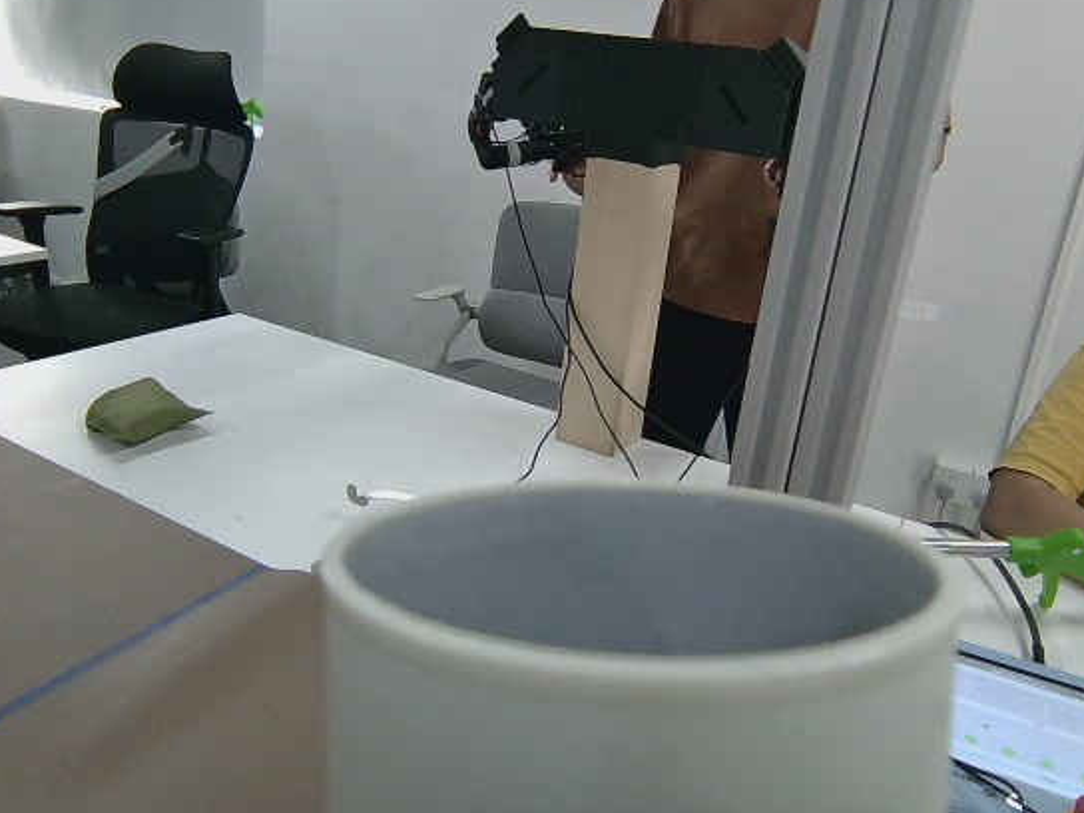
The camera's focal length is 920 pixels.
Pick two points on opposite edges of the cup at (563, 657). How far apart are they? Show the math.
Actual size ≈ 8.3 cm
Endpoints: (327, 657), (953, 657)
Apparent size = 953 - 327 = 626 px
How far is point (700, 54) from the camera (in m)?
1.085
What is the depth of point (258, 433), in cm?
122.6
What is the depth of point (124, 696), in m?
0.593
